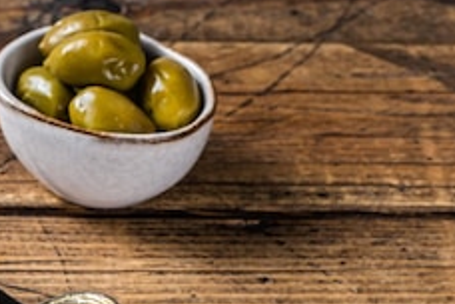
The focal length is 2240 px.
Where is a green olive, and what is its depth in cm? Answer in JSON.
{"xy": [96, 61], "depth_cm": 86.9}
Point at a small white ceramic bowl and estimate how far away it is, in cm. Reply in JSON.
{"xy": [90, 149], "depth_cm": 85.6}
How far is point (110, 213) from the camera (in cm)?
89.3
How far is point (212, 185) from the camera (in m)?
0.912
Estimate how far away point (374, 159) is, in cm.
92.9
